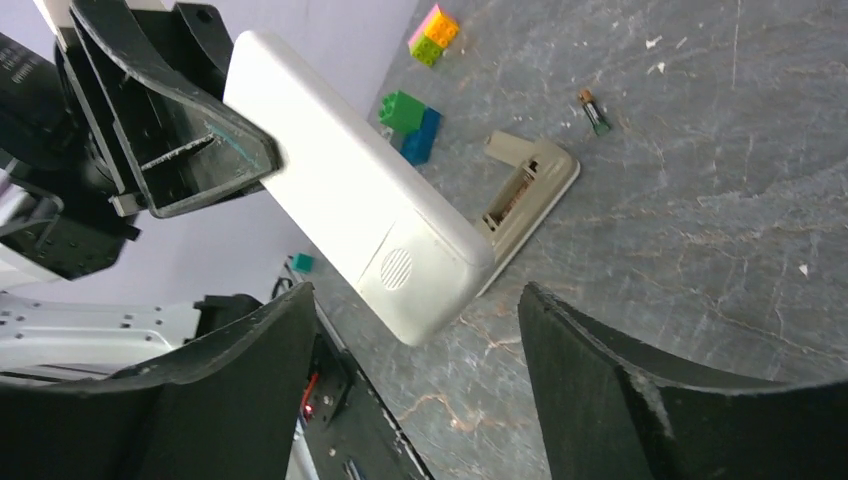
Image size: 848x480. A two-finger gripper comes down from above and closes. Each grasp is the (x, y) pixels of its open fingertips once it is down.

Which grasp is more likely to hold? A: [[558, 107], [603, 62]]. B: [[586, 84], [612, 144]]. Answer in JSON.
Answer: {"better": "B", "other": "misses"}

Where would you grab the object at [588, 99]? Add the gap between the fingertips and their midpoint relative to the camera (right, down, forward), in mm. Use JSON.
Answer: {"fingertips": [[578, 127], [613, 99]], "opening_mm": 30, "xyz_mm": [126, -92, 312]}

